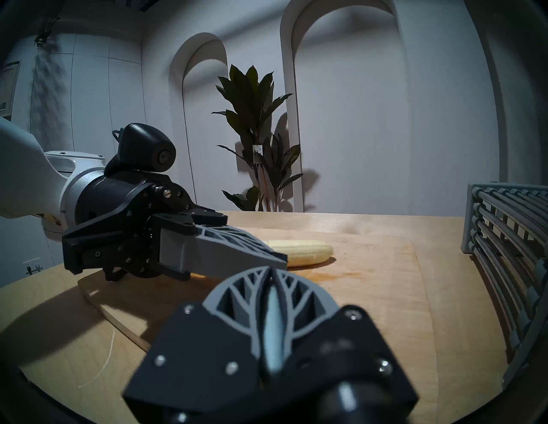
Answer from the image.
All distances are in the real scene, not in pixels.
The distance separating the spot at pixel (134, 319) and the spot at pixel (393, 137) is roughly 63.4 inches.
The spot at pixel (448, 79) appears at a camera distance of 36.8 inches.
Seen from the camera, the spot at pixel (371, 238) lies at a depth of 10.8 inches.
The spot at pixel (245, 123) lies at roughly 54.1 inches from the camera.
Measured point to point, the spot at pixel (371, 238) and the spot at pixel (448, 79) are 52.8 inches apart.
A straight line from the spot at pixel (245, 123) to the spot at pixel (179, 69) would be 55.0 inches long.
